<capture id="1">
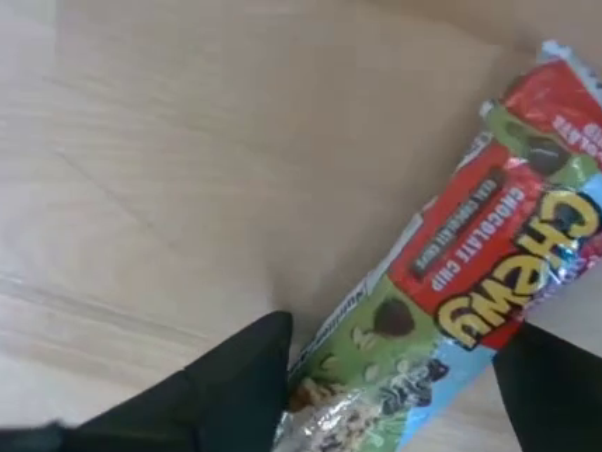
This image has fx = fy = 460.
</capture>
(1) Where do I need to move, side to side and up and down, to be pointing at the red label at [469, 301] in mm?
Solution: right: 10 and up: 19
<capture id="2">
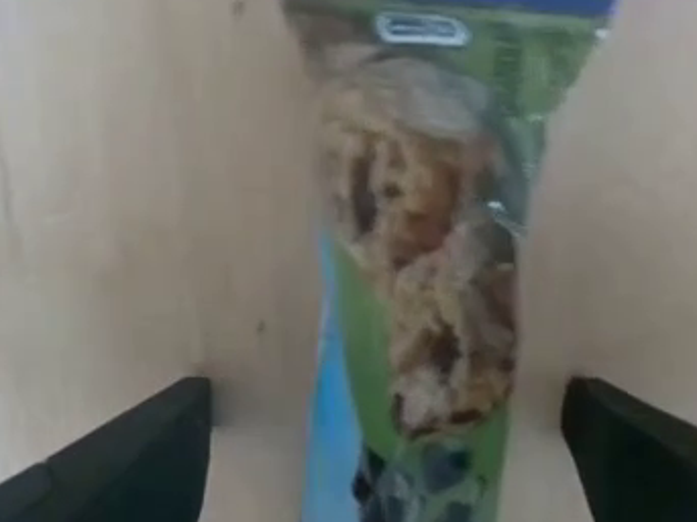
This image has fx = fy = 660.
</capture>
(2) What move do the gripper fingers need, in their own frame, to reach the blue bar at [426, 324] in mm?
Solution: right: 1, up: 25 and back: 22
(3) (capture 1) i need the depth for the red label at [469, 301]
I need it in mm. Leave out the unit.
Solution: 82
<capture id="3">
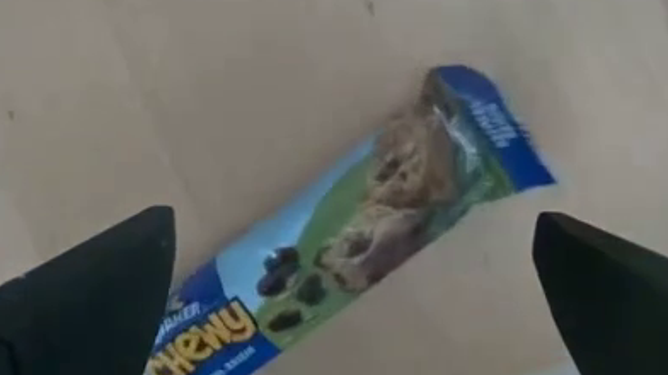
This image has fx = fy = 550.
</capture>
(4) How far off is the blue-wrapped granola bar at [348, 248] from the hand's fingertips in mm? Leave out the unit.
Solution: 33
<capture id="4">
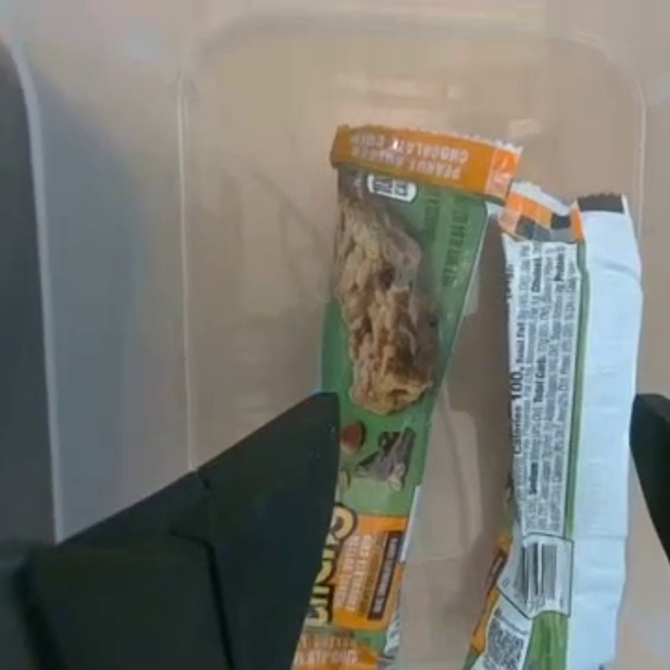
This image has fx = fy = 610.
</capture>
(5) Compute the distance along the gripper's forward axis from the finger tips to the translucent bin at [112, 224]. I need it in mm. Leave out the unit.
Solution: 51
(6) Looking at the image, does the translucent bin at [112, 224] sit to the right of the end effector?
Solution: nope
